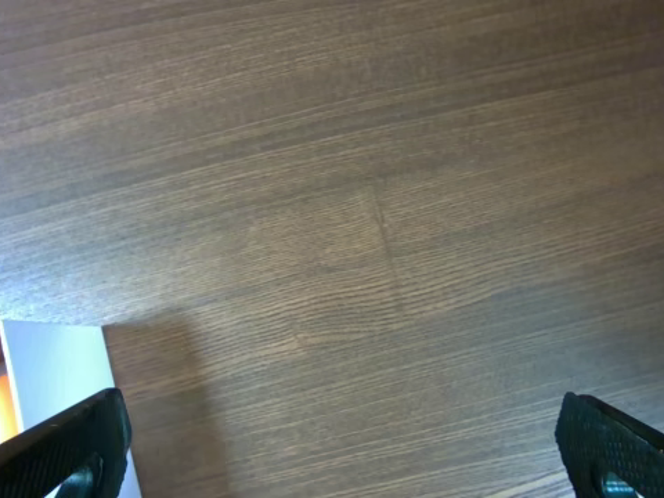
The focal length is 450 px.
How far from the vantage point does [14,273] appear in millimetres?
327

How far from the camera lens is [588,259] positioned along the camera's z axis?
31.1 centimetres

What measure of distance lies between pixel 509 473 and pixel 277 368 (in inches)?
6.54

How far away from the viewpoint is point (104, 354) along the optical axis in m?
0.305

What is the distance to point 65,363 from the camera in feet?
0.856

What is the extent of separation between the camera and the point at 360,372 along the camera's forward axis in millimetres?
301

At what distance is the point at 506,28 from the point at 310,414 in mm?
332

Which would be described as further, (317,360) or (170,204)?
(170,204)

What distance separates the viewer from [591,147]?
329mm

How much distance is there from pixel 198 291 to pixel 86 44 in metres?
0.223

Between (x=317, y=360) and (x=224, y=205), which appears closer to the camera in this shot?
(x=317, y=360)

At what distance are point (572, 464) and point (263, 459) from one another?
0.795 ft

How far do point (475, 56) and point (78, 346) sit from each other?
0.348m

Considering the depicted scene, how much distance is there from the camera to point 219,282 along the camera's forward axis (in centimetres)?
31.9

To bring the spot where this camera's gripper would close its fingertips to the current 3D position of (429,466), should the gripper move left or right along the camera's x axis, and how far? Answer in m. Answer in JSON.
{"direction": "right", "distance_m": 0.059}

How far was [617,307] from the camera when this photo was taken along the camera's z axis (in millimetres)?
303

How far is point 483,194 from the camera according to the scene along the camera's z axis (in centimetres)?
32.4

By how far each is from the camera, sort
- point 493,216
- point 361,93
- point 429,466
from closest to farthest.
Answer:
1. point 429,466
2. point 493,216
3. point 361,93

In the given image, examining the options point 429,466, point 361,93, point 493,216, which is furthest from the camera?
point 361,93

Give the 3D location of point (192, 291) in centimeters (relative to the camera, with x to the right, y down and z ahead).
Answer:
(-9.7, 2.9, 31.8)

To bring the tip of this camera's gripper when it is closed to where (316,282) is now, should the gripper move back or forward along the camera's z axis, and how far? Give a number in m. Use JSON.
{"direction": "forward", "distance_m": 0.221}

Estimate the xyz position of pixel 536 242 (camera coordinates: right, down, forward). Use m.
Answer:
(0.147, -0.004, 0.315)

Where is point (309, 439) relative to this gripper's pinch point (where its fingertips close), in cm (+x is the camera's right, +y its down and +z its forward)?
(-1.9, 9.0, 19.9)

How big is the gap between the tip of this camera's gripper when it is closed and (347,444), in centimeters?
21.8

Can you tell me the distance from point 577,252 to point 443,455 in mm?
170

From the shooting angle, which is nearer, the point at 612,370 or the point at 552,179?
the point at 612,370

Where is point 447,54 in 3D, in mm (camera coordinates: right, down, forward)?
(92, -154, 350)
